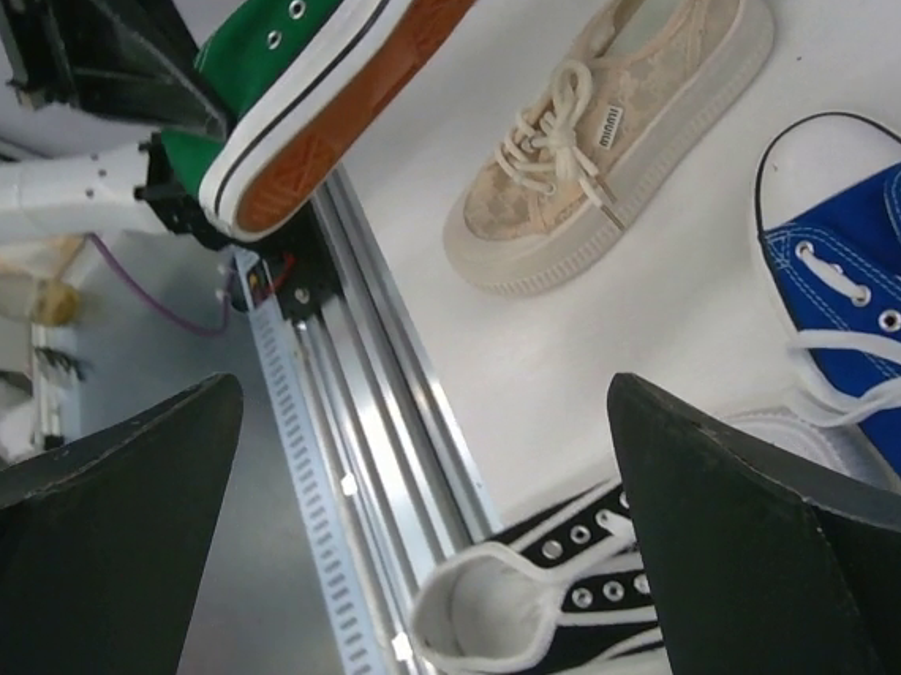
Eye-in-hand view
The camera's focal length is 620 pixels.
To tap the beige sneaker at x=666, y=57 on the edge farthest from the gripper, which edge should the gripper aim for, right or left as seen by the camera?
right

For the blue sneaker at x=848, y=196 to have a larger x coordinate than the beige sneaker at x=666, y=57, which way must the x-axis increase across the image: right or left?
right

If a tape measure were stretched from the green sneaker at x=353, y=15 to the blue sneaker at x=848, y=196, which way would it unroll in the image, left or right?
right

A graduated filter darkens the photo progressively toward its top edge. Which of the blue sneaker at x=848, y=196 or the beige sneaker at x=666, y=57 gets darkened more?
the beige sneaker

